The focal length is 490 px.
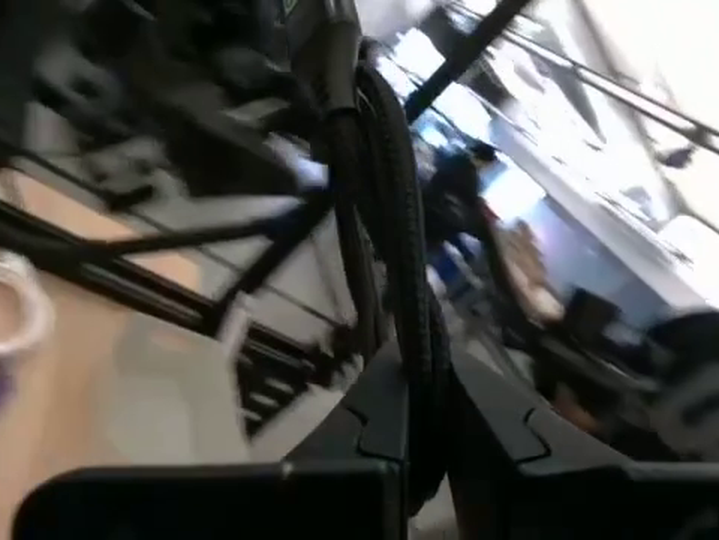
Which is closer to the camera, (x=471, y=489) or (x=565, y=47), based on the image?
(x=471, y=489)

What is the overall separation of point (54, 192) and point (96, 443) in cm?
38.6

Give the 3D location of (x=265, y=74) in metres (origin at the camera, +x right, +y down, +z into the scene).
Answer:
(-0.054, -0.112, 0.281)

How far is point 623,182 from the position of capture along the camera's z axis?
431.1cm

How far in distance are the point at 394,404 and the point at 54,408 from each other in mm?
536

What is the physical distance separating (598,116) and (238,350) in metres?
4.34

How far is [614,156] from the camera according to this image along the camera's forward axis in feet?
13.96

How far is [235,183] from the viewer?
0.25 m

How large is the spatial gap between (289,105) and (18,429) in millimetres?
403

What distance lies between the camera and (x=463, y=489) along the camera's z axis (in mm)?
79

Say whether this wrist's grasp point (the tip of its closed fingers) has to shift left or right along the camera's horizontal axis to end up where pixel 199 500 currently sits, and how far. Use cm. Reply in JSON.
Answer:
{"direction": "left", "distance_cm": 2.5}

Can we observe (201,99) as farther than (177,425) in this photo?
No

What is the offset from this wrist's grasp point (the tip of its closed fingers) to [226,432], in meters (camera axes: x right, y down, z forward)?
(-0.165, 0.166, 0.448)

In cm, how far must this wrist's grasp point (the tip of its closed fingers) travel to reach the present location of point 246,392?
76.5

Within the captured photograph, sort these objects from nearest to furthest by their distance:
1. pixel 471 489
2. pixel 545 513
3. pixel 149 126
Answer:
1. pixel 545 513
2. pixel 471 489
3. pixel 149 126

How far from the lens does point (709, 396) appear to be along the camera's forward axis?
67.4 centimetres

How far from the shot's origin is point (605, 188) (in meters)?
4.45

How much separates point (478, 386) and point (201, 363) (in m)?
0.61

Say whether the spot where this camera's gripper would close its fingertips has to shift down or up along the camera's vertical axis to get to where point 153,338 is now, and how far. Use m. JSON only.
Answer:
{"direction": "down", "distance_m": 0.065}

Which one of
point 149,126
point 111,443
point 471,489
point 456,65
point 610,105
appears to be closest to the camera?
point 471,489

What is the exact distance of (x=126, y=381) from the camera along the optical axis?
0.58m

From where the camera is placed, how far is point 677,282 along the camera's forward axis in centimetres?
407.7

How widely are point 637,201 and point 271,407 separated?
4.44 meters

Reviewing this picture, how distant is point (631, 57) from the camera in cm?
376.2

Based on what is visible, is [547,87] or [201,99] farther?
[547,87]

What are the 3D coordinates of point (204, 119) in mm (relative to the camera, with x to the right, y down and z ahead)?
(-75, -73, 237)

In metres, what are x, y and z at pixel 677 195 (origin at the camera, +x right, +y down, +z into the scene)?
(2.715, -0.631, 4.032)
